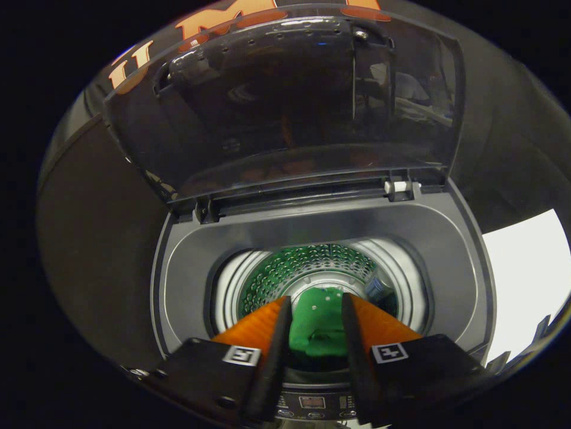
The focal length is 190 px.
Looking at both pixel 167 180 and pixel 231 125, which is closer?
pixel 231 125

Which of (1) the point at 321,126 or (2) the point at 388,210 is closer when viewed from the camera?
(1) the point at 321,126

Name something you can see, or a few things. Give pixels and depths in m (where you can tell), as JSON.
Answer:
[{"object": "drum", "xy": [303, 268], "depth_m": 0.255}, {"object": "green cloth", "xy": [317, 325]}, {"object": "washing machine", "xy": [311, 238], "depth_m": 0.230}]

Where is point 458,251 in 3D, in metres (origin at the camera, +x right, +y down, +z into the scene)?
(0.170, 0.041, 0.133)

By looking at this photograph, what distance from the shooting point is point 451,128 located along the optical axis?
0.119 meters

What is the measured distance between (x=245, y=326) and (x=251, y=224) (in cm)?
13.4

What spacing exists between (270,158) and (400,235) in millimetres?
184

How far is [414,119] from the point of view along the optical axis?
12.5cm

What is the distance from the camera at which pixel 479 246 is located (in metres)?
0.113

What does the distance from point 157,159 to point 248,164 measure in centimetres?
11.7

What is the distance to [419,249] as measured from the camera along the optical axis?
0.642 ft

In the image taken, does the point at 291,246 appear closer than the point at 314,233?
No

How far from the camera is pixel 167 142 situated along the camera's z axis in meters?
0.168

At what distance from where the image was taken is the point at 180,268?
221 millimetres

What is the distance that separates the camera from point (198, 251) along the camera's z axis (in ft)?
0.793

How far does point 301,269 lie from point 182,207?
19.1 centimetres

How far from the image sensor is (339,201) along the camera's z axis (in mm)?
196

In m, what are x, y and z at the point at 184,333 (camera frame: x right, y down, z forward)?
(-0.128, 0.155, 0.166)
